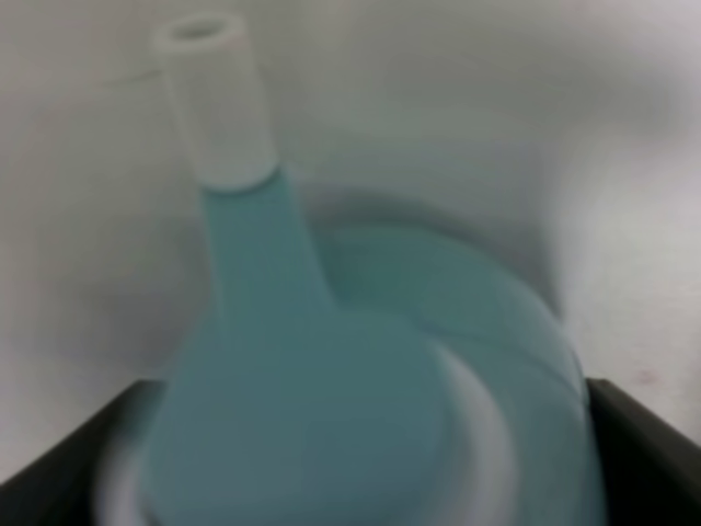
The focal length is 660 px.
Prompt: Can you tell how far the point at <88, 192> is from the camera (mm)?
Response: The camera is 116mm from the point at <88, 192>.

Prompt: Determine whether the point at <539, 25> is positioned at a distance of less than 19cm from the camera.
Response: yes

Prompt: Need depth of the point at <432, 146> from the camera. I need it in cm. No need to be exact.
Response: 10cm from the camera.

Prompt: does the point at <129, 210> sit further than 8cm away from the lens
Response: yes

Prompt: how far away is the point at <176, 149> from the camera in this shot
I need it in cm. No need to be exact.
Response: I'd say 11cm.

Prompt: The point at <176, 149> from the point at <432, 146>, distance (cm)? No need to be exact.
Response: ~4cm

